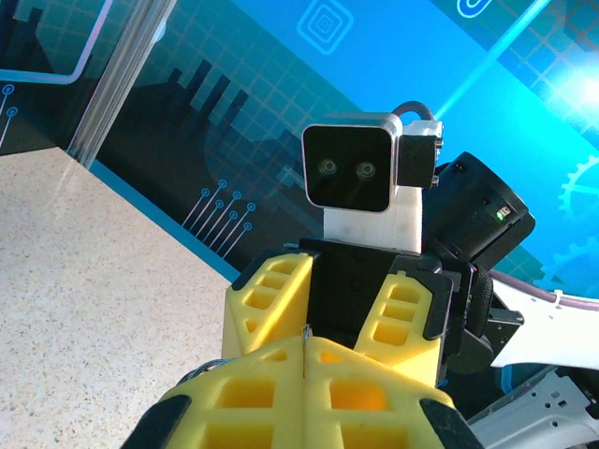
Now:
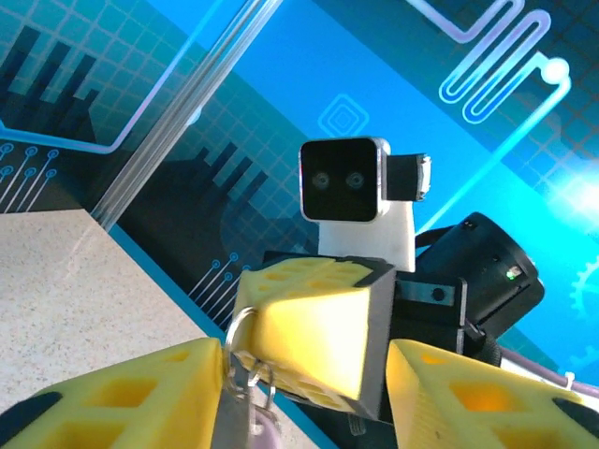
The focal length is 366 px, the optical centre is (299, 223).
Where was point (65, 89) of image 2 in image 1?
[2, 10]
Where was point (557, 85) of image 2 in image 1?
out of view
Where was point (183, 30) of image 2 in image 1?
out of view
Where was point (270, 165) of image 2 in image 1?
[249, 82]
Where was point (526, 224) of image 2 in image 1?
[520, 127]
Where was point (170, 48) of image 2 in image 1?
out of view
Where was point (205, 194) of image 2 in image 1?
[184, 120]
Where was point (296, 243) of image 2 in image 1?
[284, 165]
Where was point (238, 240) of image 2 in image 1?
[225, 167]
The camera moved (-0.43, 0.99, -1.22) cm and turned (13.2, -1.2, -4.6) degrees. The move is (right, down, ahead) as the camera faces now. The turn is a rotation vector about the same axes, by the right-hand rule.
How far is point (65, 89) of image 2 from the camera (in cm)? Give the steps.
In image 1: (2, 10)
Lens distortion: small
Corrected for the turn = (2, 10) rotated by (-13.2, 1.2, 4.6) degrees = (56, 94)
Disparity in x = 56 - 65 = -9 px, too small to triangulate
Depth: about 50.9 cm
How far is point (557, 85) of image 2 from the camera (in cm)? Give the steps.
In image 1: out of view, so can't triangulate
Depth: about 58.6 cm
